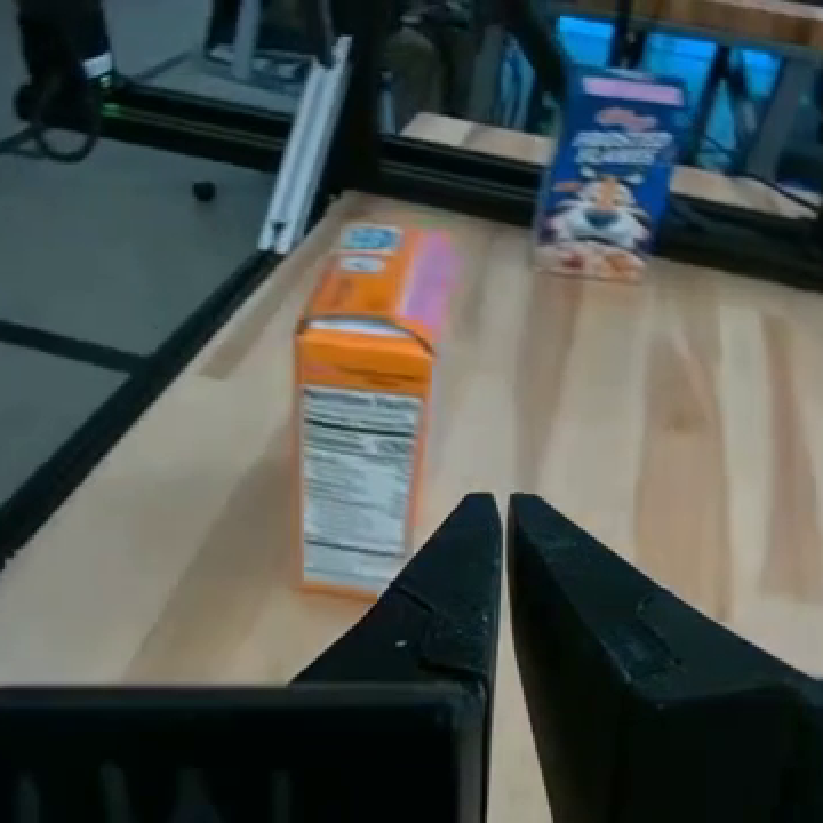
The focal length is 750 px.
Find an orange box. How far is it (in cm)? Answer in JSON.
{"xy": [376, 309], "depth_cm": 21.3}
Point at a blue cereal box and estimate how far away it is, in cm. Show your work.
Location: (625, 122)
Opposite edges: (581, 276), (638, 73)
Size in the image = √((638 − 581)² + (276 − 73)²) = 211 px
True size ≈ 12.5 cm
Distance = focal length × true size ÷ size in the image = 750 × 12.5 ÷ 211 = 44.4 cm
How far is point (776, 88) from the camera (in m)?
1.364
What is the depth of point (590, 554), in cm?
8.4
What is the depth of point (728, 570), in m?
0.317
